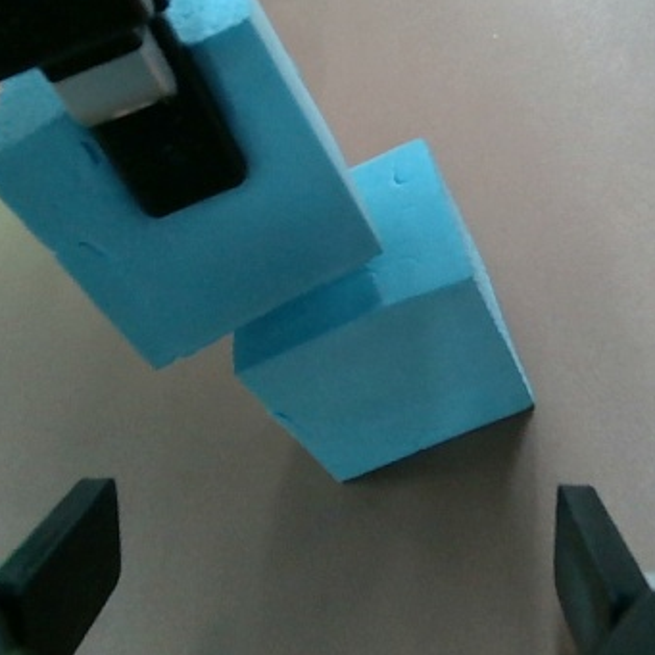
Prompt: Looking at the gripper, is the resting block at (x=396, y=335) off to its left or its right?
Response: The resting block at (x=396, y=335)? right.

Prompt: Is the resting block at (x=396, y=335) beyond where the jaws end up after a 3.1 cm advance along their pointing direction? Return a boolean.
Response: false

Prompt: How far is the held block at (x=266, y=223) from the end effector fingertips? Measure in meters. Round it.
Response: 0.06 m.

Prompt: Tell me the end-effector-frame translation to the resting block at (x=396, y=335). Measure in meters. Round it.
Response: Go 0.01 m right, 0.03 m up and 0.02 m forward.

